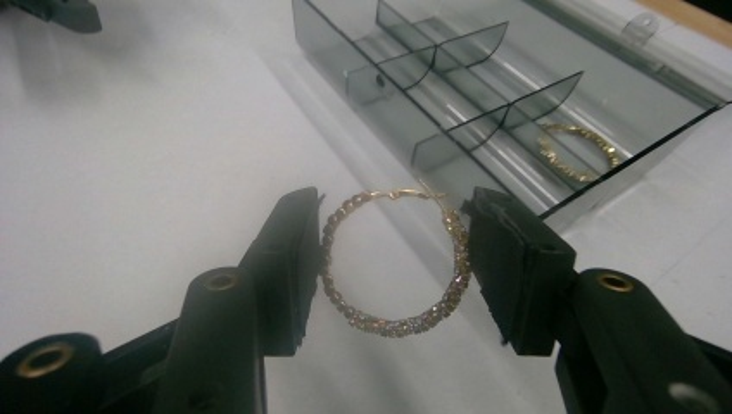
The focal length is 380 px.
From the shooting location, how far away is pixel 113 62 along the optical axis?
229 mm

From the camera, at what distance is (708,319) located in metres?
0.15

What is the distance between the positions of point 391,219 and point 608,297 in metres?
0.12

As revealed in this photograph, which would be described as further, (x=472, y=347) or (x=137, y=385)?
(x=472, y=347)

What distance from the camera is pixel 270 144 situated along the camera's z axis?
197mm

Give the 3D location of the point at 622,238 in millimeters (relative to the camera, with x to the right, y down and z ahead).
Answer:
(121, 15, 175)

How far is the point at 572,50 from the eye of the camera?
0.21 metres

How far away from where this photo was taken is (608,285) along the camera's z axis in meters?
0.07

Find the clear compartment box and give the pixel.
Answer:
[484,95]

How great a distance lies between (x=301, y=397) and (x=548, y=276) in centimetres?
9.5

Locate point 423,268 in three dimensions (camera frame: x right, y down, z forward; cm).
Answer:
(2.5, 2.6, 16.0)

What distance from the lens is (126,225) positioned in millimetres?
163

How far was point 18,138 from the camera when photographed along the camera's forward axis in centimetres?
18.9

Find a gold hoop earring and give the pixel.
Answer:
(396,263)

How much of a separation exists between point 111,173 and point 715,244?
0.29 m

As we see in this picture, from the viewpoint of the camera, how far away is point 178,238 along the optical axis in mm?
161

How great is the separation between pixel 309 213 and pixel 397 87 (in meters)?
0.09

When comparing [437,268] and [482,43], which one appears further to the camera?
[482,43]

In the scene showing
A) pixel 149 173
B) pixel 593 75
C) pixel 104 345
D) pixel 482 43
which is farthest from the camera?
pixel 482 43
